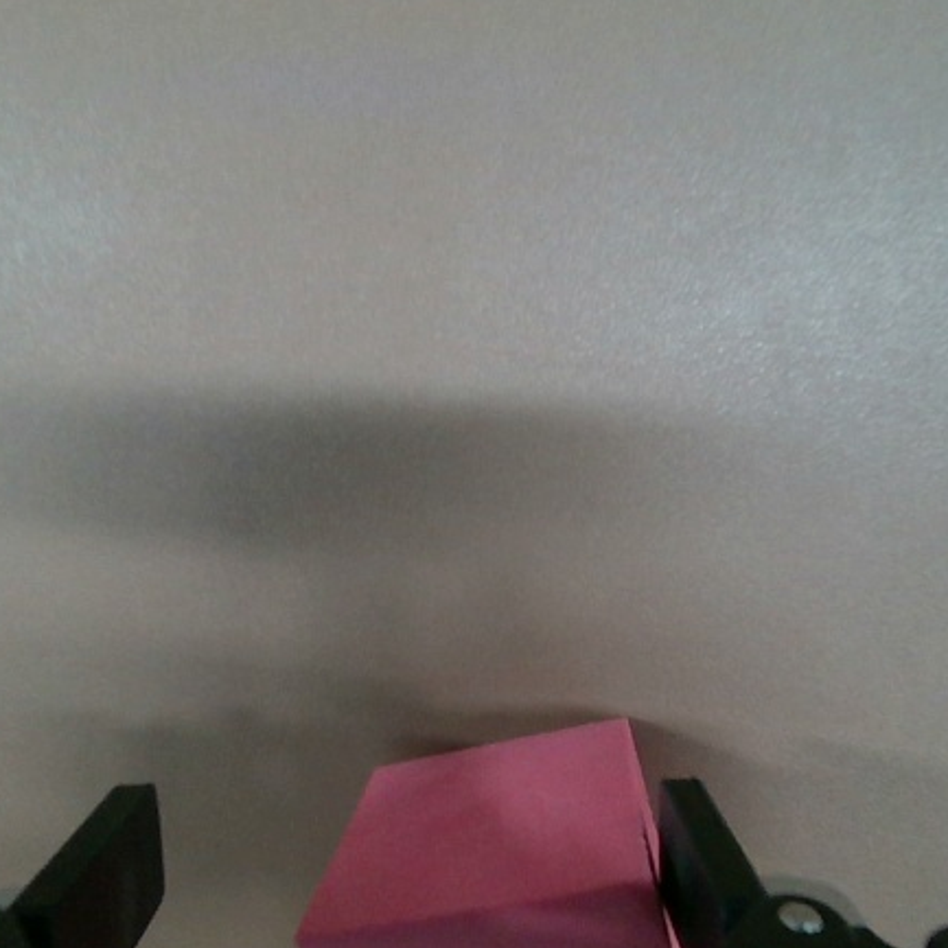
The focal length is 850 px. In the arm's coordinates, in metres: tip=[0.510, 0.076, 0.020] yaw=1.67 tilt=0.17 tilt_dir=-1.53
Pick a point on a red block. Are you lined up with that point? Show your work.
Red block: pixel (495, 881)
Spot straight below the gripper: (411, 795)
Gap right in the image ≈ 0.020 m
Gap up in the image ≈ -0.001 m
Image right, in the arm's axes = (cos(yaw), sin(yaw)) = (cos(1.67), sin(1.67)) = (-0.099, 0.995)
Image up, in the arm's axes = (-sin(yaw), cos(yaw)) = (-0.995, -0.099)
Move = gap right × image right + gap up × image up = 0.020 × (-0.099, 0.995) + (-0.001) × (-0.995, -0.099) = (-0.001, 0.020) m
Target = tip + move = (0.510, 0.076) + (-0.001, 0.020) = (0.509, 0.096) m
Length of the move = √((-0.001)² + 0.020²) = 0.02002 m
Lined up (within 0.02 m)? 0.02002 ≥ 0.02, so no
